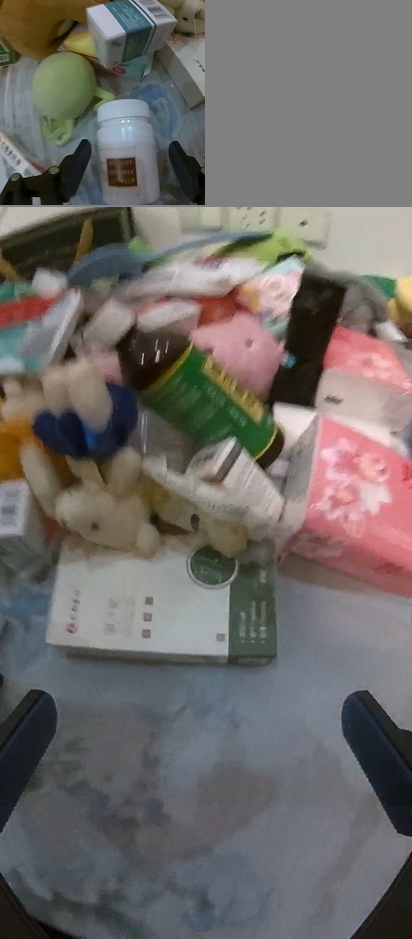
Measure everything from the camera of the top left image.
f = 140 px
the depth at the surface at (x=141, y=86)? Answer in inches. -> 5.7 inches
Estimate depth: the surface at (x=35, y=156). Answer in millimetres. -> 137 millimetres
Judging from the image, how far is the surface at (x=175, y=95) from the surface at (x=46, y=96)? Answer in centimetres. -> 12.5 centimetres
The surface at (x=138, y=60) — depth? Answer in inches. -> 4.4 inches
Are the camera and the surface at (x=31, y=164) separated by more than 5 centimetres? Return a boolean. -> true
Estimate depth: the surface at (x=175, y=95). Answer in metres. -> 0.136 metres
